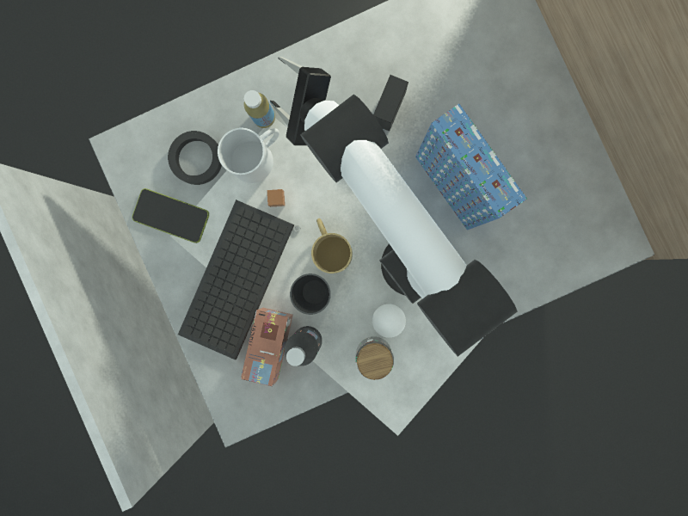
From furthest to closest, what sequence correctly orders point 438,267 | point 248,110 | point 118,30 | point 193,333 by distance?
1. point 118,30
2. point 193,333
3. point 248,110
4. point 438,267

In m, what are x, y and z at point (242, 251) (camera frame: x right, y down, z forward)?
(-0.206, -0.013, 1.239)

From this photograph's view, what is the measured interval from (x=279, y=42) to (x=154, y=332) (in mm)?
1102

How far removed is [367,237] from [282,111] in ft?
0.995

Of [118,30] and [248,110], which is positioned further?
[118,30]

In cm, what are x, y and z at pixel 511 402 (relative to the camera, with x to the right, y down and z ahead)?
(56.8, 48.9, 206.7)

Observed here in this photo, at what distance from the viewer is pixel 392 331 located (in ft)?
3.883

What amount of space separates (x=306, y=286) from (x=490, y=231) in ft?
1.286

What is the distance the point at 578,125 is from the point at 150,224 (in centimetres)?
90.0

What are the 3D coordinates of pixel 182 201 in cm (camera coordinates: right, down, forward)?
(-33.2, -11.6, 125.4)

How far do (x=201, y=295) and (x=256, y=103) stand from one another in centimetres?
40.1

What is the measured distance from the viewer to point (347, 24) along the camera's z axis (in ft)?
4.127

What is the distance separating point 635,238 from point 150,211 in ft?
3.245

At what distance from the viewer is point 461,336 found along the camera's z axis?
2.782 feet

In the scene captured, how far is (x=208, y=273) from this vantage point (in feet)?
4.078

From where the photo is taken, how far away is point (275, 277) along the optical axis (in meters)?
1.253

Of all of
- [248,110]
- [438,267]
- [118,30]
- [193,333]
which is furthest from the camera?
[118,30]

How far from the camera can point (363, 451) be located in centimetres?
208.0

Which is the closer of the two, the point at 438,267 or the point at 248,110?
the point at 438,267

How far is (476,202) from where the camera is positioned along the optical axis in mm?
1018

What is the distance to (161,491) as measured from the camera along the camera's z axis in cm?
209.8

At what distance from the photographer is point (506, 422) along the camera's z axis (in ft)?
6.780

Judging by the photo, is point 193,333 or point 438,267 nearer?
point 438,267
